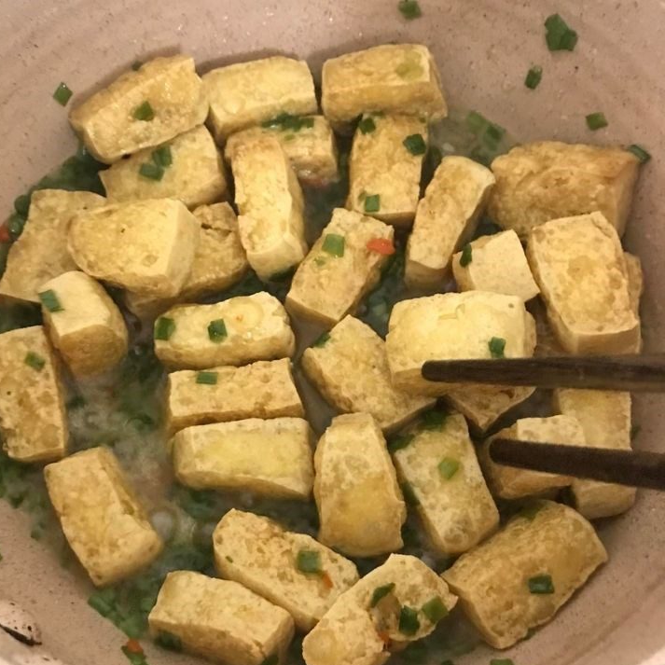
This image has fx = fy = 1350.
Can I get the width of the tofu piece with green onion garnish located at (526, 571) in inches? 1.2
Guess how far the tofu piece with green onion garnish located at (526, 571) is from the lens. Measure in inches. 16.0
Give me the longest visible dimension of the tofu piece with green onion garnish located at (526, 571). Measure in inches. 1.8
